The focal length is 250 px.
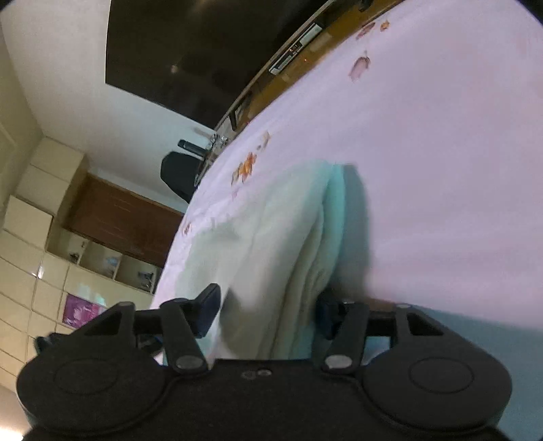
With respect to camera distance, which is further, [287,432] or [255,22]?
[255,22]

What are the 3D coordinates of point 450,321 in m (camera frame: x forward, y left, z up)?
(0.080, -0.074, -0.036)

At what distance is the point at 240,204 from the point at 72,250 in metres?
3.130

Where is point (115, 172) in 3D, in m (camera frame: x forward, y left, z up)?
(2.623, 1.860, 0.749)

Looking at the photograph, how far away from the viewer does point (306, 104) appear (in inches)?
10.74

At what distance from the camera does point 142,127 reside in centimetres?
170.0

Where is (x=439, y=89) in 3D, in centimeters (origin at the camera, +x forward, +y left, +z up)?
(11.4, -10.8, 9.1)

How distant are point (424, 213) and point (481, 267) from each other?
4.2cm

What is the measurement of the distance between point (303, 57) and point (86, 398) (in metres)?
0.861

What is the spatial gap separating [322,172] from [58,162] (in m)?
3.244

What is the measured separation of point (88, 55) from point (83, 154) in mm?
1706

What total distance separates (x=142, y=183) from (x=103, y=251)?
962 millimetres

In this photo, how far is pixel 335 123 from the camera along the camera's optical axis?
8.16 inches

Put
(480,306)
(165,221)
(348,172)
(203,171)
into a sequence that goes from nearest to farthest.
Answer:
(480,306), (348,172), (203,171), (165,221)

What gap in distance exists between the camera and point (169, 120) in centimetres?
158.5

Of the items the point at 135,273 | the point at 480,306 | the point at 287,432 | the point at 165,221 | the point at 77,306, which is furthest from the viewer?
the point at 165,221

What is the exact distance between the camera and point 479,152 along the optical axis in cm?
8.6

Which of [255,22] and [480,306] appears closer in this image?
[480,306]

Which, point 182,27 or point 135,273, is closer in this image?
point 182,27

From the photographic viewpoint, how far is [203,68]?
0.806 meters

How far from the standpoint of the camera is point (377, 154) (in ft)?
0.493

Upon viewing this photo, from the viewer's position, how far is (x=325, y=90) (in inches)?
9.74

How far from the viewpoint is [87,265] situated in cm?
245.9
